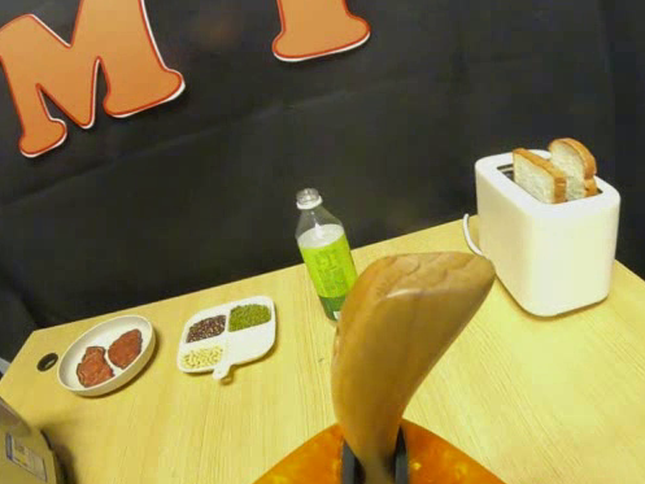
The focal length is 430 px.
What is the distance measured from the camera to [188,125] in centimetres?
65.5

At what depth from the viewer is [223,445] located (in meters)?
0.404

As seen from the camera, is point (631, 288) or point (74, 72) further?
point (74, 72)

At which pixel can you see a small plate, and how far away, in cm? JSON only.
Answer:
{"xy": [107, 354], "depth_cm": 62.4}

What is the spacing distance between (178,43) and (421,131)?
1.489ft

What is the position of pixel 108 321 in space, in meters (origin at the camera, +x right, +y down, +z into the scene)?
(-0.410, 0.169, 0.702)

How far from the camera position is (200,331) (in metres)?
0.619

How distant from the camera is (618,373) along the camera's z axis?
12.80 inches

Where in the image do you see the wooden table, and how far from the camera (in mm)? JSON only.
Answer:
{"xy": [600, 410], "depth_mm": 296}

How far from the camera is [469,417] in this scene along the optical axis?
0.354 m

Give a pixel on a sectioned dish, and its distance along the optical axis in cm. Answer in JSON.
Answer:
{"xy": [227, 336], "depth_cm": 58.3}

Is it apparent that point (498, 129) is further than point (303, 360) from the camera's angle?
Yes

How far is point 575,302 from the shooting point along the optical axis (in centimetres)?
41.7

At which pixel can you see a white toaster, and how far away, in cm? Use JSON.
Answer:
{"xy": [548, 235], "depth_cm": 38.3}

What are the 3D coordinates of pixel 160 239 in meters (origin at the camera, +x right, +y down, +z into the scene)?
(-0.311, -0.005, 0.751)

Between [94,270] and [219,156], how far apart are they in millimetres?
379

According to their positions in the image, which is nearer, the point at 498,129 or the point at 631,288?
the point at 631,288

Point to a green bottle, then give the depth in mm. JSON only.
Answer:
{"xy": [325, 254], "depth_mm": 508}

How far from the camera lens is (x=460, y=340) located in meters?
0.460

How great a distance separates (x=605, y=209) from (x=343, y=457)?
1.301ft

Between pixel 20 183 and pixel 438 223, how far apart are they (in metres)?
0.829

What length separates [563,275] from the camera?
1.316ft

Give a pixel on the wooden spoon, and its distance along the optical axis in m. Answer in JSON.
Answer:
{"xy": [399, 332], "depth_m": 0.090}
